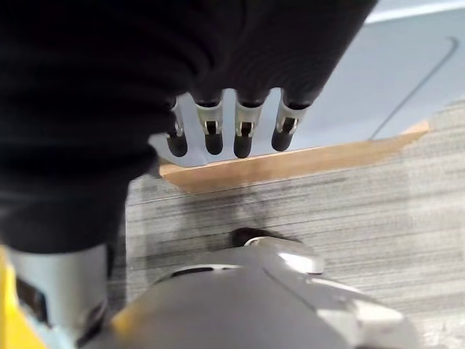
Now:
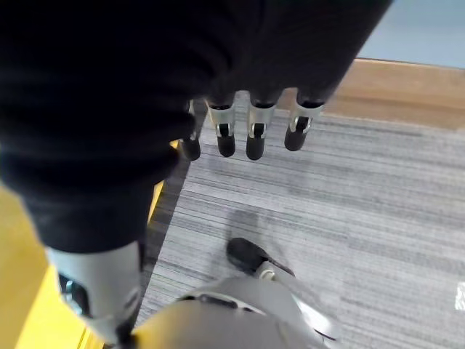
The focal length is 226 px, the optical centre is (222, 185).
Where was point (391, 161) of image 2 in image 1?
[326, 219]
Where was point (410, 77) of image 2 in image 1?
[311, 153]
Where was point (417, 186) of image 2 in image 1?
[357, 236]
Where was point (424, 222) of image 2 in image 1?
[375, 271]
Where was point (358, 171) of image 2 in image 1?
[300, 241]
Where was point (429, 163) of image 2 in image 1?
[359, 208]
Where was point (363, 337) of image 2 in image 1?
out of view
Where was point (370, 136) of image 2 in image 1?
[297, 199]
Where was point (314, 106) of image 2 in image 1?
on the gripper
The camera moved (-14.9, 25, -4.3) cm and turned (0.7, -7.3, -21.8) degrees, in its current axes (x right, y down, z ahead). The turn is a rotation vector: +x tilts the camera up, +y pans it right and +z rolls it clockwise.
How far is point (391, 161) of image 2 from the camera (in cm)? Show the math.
In image 1: (326, 219)
Lens distortion: small
Corrected for the turn = (326, 219) rotated by (-0.7, 7.3, 21.8) degrees = (340, 268)
Parallax in y = 268 − 161 = 107 px
Pixels from centre = 268 − 185 = 83 px
Depth = (focal length × move down − pixels from centre × move ahead) ÷ parallax = (226 × 25 − 83 × (-4.3)) ÷ 107 = (5650 − (-356.9)) ÷ 107 = 6006.9 ÷ 107 = 56.1 cm
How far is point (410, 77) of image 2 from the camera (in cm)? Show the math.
In image 1: (311, 153)
Lens distortion: small
Corrected for the turn = (311, 153) rotated by (-0.7, 7.3, 21.8) degrees = (351, 197)
Parallax in y = 197 − 77 = 120 px
Pixels from centre = 197 − 185 = 12 px
Depth = (focal length × move down − pixels from centre × move ahead) ÷ parallax = (226 × 25 − 12 × (-4.3)) ÷ 120 = (5650 − (-51.6)) ÷ 120 = 5701.6 ÷ 120 = 47.5 cm
